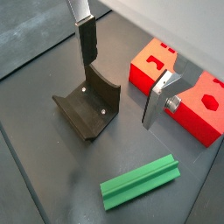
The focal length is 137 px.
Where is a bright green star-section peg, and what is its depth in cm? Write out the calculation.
Location: (140, 182)
Edge pixels: (102, 197), (178, 165)
Size in the image = √((178 - 102)² + (197 - 165)²) = 82 px
Real size ≈ 14.9 cm
Depth = focal length · real size / size in the image = 137 · 14.9 / 82 = 24.9 cm
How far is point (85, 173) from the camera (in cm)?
27.8
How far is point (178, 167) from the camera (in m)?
0.284
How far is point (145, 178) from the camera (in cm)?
24.6
